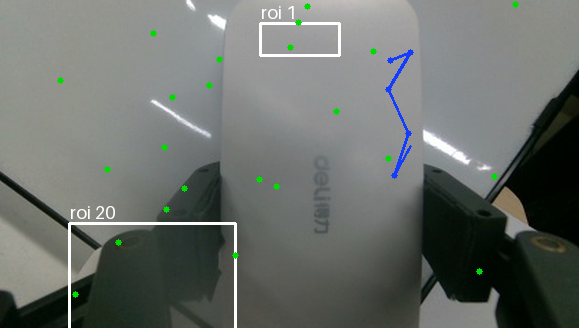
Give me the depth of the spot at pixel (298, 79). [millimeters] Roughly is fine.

About 90 mm

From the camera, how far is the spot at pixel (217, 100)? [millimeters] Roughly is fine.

About 124 mm

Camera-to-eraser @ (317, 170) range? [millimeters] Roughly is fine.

About 87 mm

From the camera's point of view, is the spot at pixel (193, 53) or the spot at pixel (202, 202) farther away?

The spot at pixel (193, 53)

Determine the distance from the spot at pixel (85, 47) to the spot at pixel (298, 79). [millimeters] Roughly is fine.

About 99 mm

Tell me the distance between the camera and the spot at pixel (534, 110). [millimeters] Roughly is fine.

About 114 mm

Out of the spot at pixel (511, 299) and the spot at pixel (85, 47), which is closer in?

The spot at pixel (511, 299)

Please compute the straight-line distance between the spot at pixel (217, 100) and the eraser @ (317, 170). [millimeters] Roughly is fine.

About 60 mm

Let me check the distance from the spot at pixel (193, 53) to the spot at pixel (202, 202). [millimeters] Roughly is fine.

About 77 mm

